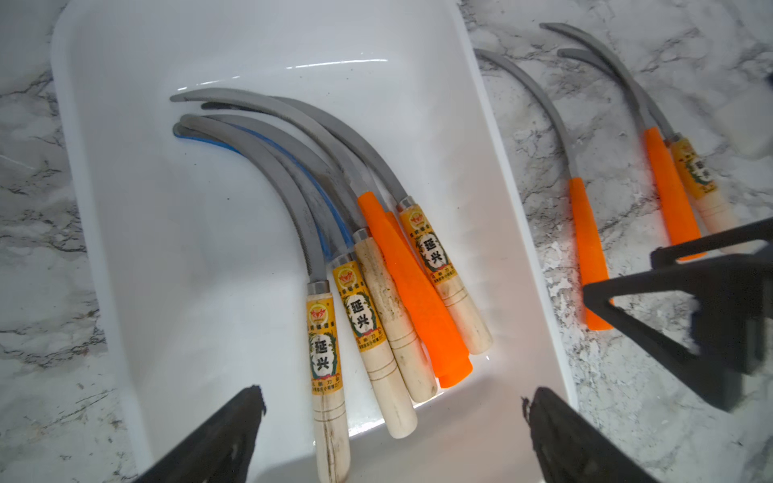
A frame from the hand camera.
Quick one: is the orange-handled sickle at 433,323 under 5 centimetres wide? Yes.
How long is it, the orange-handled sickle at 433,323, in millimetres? About 152 millimetres.
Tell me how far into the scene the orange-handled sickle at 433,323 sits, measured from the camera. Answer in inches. About 8.0 inches.
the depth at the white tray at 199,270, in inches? About 8.2 inches.
